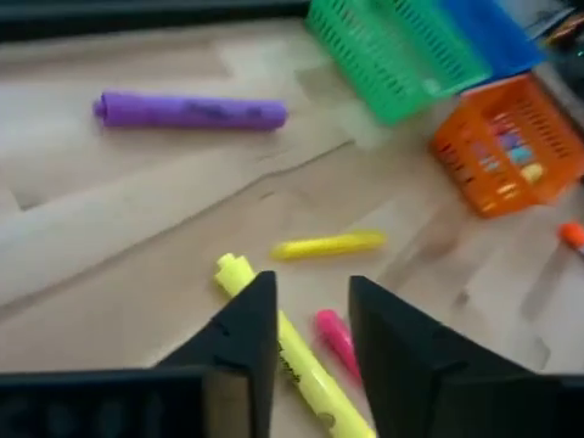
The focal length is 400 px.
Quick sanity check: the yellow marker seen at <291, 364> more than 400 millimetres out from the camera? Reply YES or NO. NO
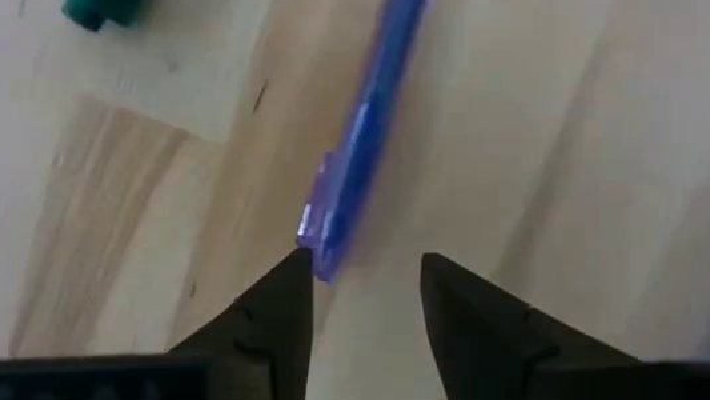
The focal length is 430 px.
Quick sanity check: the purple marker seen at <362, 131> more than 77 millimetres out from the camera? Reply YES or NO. YES
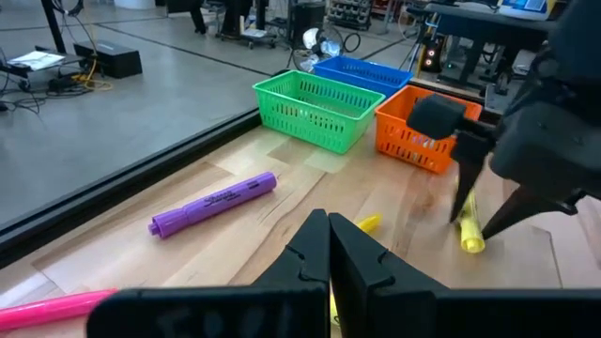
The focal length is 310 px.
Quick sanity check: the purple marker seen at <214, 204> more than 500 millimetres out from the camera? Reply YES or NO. NO
